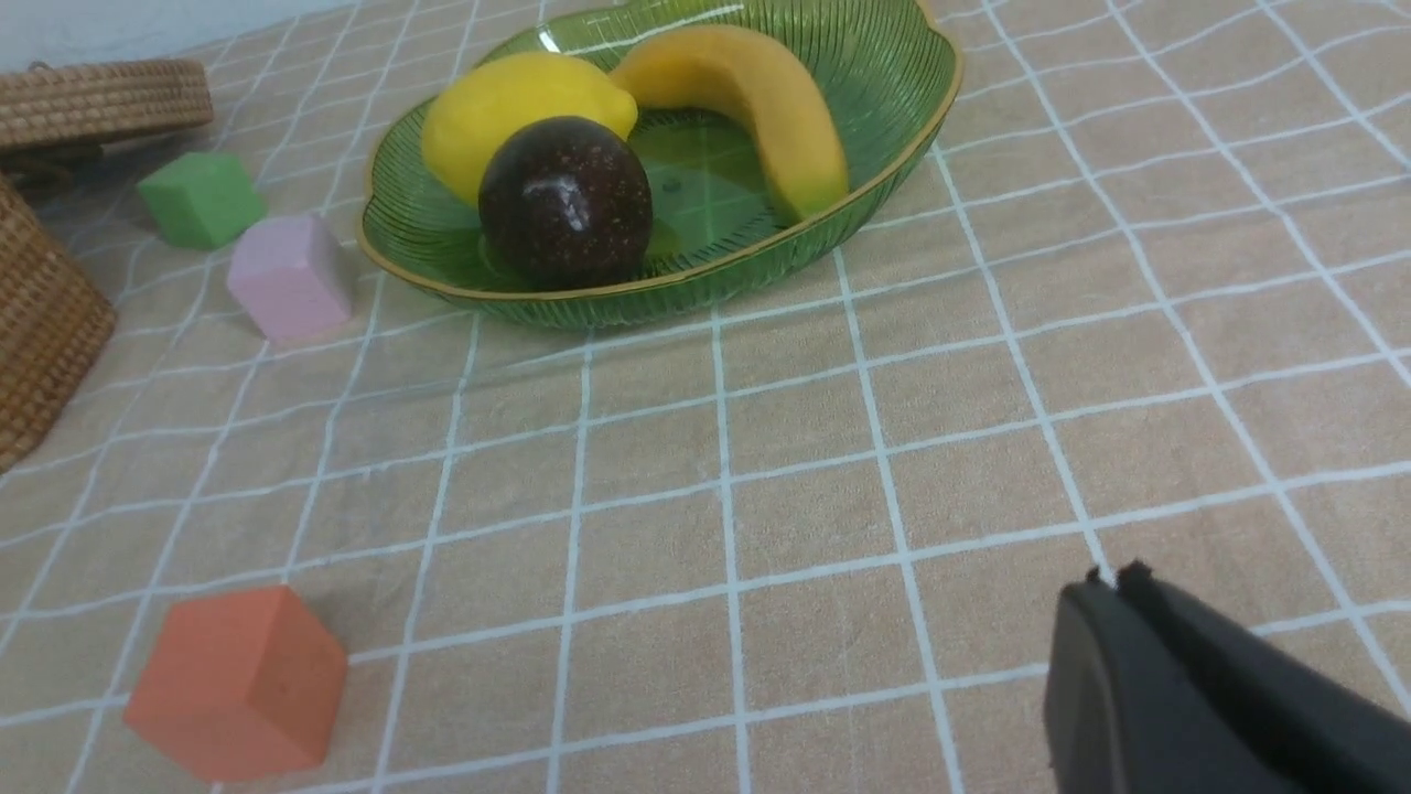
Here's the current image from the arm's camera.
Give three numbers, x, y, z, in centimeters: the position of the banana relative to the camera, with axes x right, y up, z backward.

(-0.8, 14.8, -42.9)

